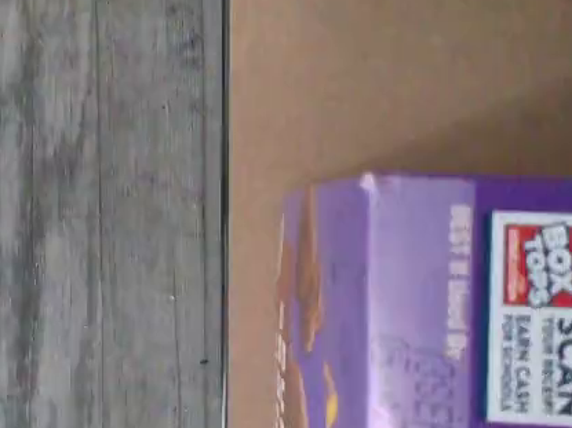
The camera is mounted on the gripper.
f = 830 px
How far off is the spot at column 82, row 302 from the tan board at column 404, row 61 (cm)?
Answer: 18.0
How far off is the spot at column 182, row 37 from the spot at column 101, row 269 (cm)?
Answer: 11.1
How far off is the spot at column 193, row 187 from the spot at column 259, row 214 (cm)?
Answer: 7.7
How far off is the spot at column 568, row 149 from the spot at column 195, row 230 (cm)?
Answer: 16.2
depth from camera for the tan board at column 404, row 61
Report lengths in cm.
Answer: 30.8
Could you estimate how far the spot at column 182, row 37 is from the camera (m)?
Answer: 0.375
